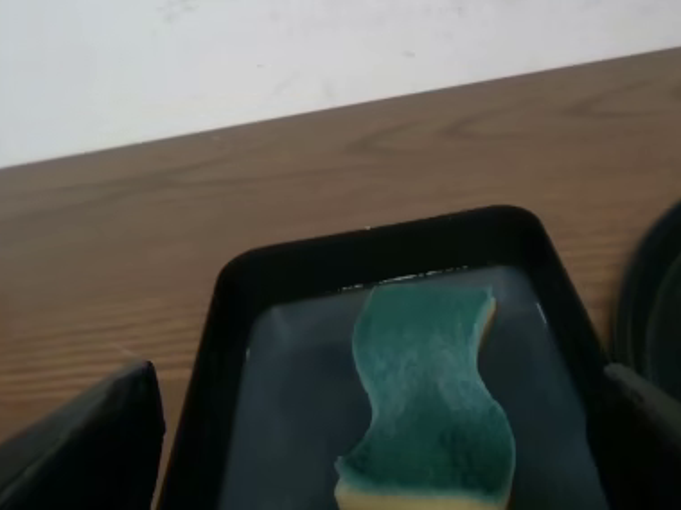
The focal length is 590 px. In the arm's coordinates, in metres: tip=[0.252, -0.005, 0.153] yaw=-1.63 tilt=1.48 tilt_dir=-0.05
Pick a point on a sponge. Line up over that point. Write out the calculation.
Sponge: pixel (430, 462)
Spot straight below the gripper: below the image
Error right in the image ≈ 0.001 m
Error up in the image ≈ 0.075 m
Image right, in the arm's axes = (cos(yaw), sin(yaw)) = (cos(-1.63), sin(-1.63)) = (-0.059, -0.998)
Image up, in the arm's axes = (-sin(yaw), cos(yaw)) = (0.998, -0.059)
Move = error right * image right + error up * image up = 0.001 * (-0.059, -0.998) + 0.075 * (0.998, -0.059) = (0.075, -0.005) m
Goal = tip + move = (0.252, -0.005) + (0.075, -0.005) = (0.327, -0.010) m
Length of the move = sqrt(0.075^2 + (-0.005)^2) = 0.075 m
Lined up before moving (within 0.02 m)? 0.075 >= 0.02, so no
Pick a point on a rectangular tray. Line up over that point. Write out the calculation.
Rectangular tray: pixel (274, 417)
Spot straight below the gripper: below the image
Error right in the image ≈ -0.079 m
Error up in the image ≈ 0.128 m
Image right, in the arm's axes = (cos(yaw), sin(yaw)) = (cos(-1.63), sin(-1.63)) = (-0.059, -0.998)
Image up, in the arm's axes = (-sin(yaw), cos(yaw)) = (0.998, -0.059)
Move = error right * image right + error up * image up = -0.079 * (-0.059, -0.998) + 0.128 * (0.998, -0.059) = (0.132, 0.071) m
Goal = tip + move = (0.252, -0.005) + (0.132, 0.071) = (0.384, 0.066) m
Length of the move = sqrt(0.132^2 + 0.071^2) = 0.150 m
Lined up before moving (within 0.02 m)? 0.150 >= 0.02, so no
